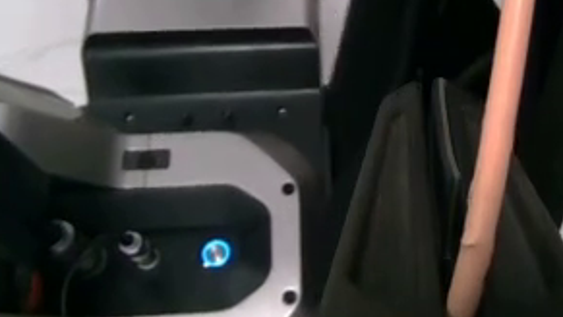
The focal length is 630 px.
**Question:** Checking: how far is the spot at pixel (x=254, y=68) from my camera right now (centimetres)?
**Answer:** 40.0 centimeters

**Question:** Looking at this photo, what's the depth of the spot at pixel (x=18, y=176) (centimetres)?
**Answer:** 27.2 centimeters

**Question:** Can you estimate how far the spot at pixel (x=18, y=176) is from the spot at pixel (x=306, y=288) (centimetres)?
**Answer:** 16.0 centimeters

